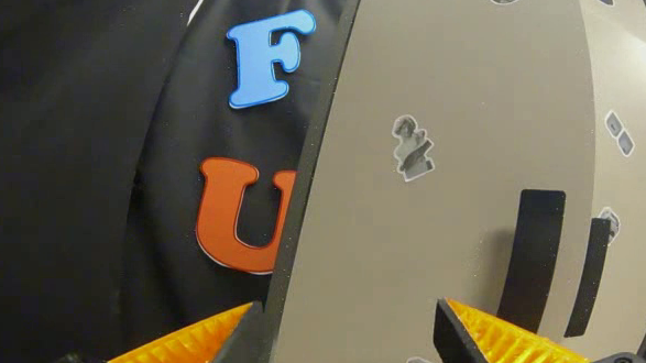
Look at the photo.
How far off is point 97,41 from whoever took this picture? 62 cm
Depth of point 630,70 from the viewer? 33 cm
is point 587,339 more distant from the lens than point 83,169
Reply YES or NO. NO
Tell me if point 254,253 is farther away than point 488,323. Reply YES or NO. YES
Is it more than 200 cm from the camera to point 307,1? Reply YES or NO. NO
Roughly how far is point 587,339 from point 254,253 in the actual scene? 78 cm
